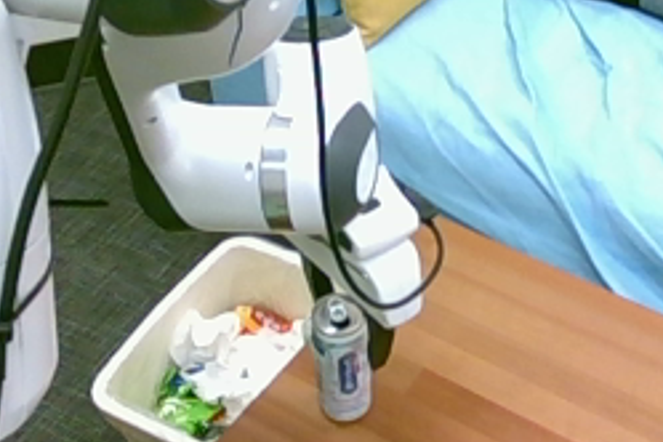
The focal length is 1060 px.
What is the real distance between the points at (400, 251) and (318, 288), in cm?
17.6
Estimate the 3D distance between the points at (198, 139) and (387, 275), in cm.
20.4
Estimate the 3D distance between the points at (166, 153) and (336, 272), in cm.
25.8
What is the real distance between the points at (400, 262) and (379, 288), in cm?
2.9
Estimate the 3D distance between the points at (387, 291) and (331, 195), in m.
0.150
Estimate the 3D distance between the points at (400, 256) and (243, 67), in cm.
31.7
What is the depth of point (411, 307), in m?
0.925
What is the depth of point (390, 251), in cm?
89.5
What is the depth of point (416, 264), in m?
0.907
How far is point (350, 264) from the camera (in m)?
0.937
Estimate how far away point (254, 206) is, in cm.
78.4
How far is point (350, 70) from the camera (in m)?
0.820
